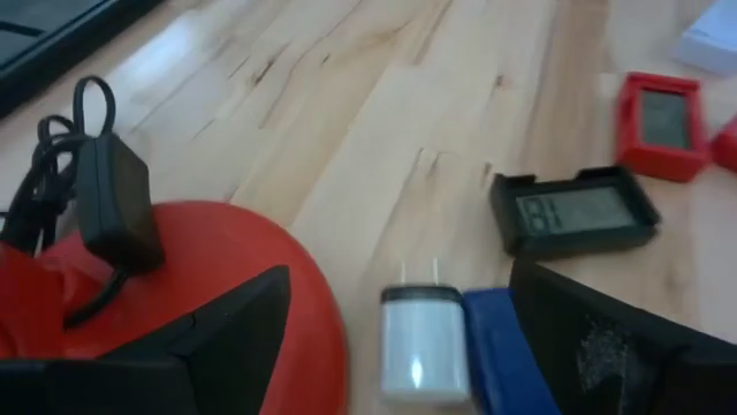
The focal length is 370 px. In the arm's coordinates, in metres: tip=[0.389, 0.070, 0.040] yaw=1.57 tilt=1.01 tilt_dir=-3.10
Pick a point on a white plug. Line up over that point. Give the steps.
White plug: pixel (420, 340)
Where the gripper would land: (405, 303)
Offset right in the picture ≈ 0.005 m
Offset up in the picture ≈ -0.012 m
Picture right, in the arm's axes = (cos(yaw), sin(yaw)) = (cos(1.57), sin(1.57)) = (0.001, 1.000)
Picture up, in the arm's axes = (-sin(yaw), cos(yaw)) = (-1.000, 0.001)
Move = offset right * picture right + offset up * picture up = 0.005 * (0.001, 1.000) + (-0.012) * (-1.000, 0.001) = (0.012, 0.005) m
New position = tip + move = (0.389, 0.070) + (0.012, 0.005) = (0.401, 0.075) m
Distance to move = sqrt(0.012^2 + 0.005^2) = 0.013 m
Lined up before the move (within 0.02 m)? 0.013 < 0.02, so yes
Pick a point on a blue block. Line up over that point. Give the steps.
Blue block: pixel (495, 352)
Where the gripper would land: (405, 303)
Offset right in the picture ≈ 0.031 m
Offset up in the picture ≈ -0.012 m
Picture right, in the arm's axes = (cos(yaw), sin(yaw)) = (cos(1.57), sin(1.57)) = (0.001, 1.000)
Picture up, in the arm's axes = (-sin(yaw), cos(yaw)) = (-1.000, 0.001)
Move = offset right * picture right + offset up * picture up = 0.031 * (0.001, 1.000) + (-0.012) * (-1.000, 0.001) = (0.012, 0.031) m
New position = tip + move = (0.389, 0.070) + (0.012, 0.031) = (0.401, 0.101) m
Distance to move = sqrt(0.012^2 + 0.031^2) = 0.033 m
Lined up before the move (within 0.02 m)? 0.033 >= 0.02, so no
